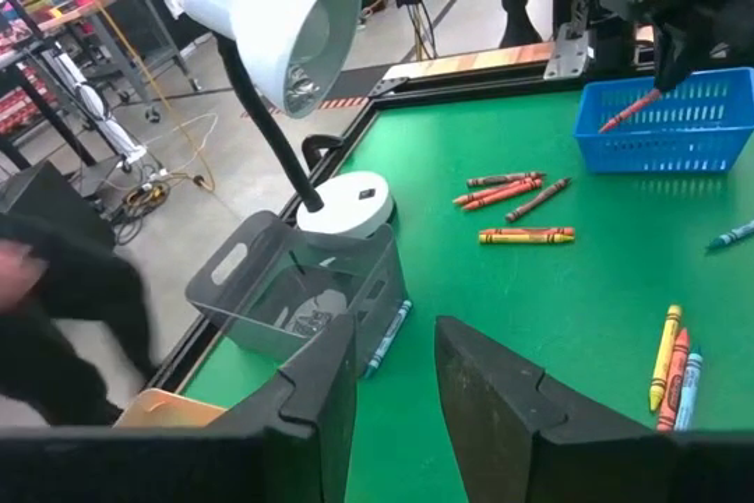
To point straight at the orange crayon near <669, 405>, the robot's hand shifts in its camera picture down.
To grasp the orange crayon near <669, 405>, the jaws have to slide right.
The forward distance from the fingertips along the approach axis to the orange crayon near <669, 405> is 6.1 inches.
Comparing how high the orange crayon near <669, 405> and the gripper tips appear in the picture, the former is lower.
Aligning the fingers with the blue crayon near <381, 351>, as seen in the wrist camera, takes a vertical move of 6.7 inches down.
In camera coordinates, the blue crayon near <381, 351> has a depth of 16.5 inches.
